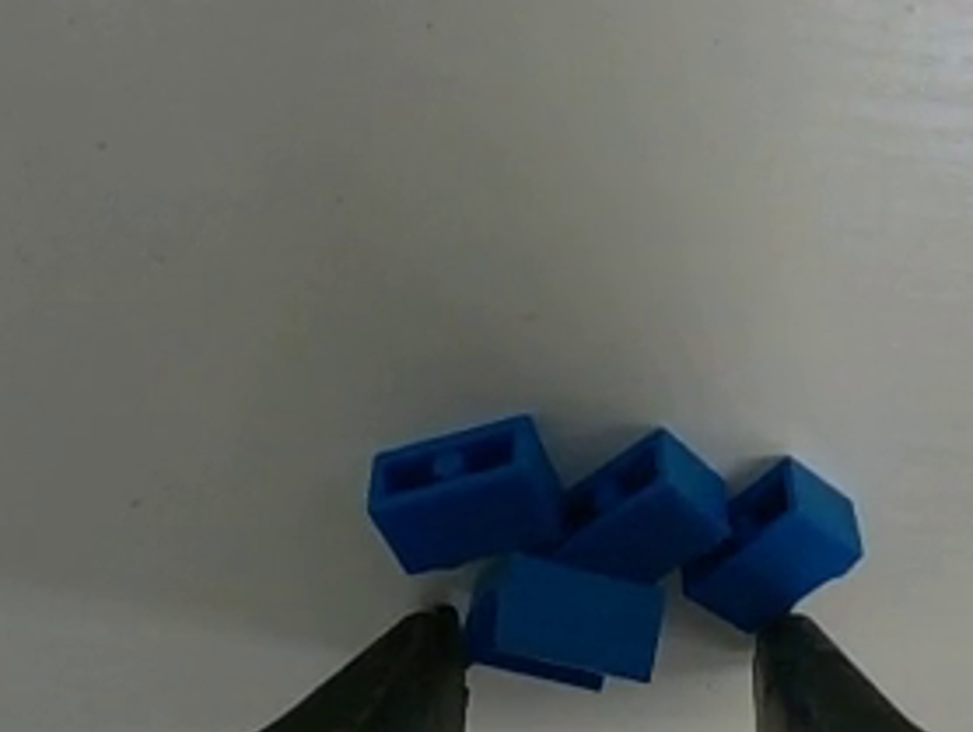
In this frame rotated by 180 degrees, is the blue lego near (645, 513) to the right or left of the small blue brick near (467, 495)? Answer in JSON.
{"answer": "left"}
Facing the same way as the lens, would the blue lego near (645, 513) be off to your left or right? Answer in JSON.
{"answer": "right"}
